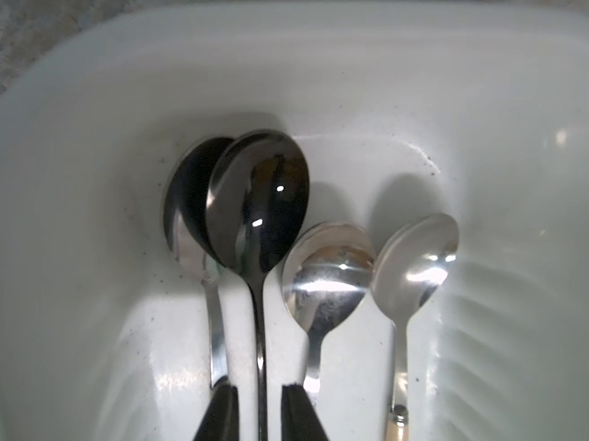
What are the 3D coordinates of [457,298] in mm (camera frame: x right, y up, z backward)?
(73, -34, -146)

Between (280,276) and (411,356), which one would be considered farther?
(411,356)

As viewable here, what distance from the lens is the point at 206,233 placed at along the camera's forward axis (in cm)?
9.9

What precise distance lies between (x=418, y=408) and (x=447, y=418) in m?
0.016

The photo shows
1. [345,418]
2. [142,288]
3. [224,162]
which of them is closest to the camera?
[224,162]

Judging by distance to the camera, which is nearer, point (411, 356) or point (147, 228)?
point (147, 228)

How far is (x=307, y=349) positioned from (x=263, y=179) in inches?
3.15

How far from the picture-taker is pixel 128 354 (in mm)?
116

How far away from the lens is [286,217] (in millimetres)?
102

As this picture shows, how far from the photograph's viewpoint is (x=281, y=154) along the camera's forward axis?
98 mm

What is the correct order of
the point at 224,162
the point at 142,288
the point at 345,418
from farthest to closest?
the point at 345,418 → the point at 142,288 → the point at 224,162

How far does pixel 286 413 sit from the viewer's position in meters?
0.083

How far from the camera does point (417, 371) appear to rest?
15.2cm

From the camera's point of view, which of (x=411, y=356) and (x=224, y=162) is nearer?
(x=224, y=162)

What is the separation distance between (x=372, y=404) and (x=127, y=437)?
112 millimetres

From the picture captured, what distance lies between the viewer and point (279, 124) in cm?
11.1

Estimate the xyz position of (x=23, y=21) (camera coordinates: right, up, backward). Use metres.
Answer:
(-0.096, 0.066, -0.098)

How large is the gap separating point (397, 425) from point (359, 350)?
0.042 metres

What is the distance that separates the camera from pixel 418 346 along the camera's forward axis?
14.9 centimetres

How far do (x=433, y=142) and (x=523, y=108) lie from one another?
0.036 m

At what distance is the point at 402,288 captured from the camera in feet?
0.402

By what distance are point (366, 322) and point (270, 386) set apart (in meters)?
0.052

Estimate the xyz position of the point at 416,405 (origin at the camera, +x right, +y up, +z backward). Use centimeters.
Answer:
(5.9, -8.6, -15.6)
